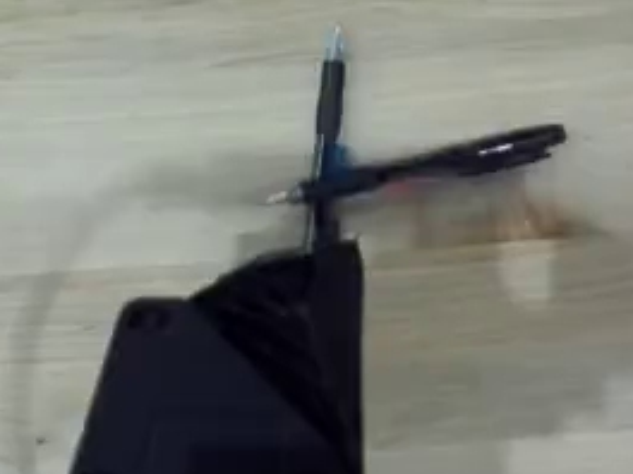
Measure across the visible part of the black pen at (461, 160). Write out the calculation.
Actual span ≈ 14.3 cm
Endpoints: (269, 202), (567, 137)
Apparent span = sqrt((567 - 269)^2 + (202 - 137)^2) = 305 px
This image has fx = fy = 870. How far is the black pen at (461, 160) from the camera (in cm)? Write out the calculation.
Distance from the camera = focal length * actual span / apparent span = 870 * 14.3 / 305 = 40.8 cm
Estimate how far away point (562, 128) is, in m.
0.41
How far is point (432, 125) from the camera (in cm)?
41.3
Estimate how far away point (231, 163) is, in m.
0.41
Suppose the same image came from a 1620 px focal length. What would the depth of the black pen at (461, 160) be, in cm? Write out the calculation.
Distance from the camera = focal length * actual span / apparent span = 1620 * 14.3 / 305 = 76.0 cm
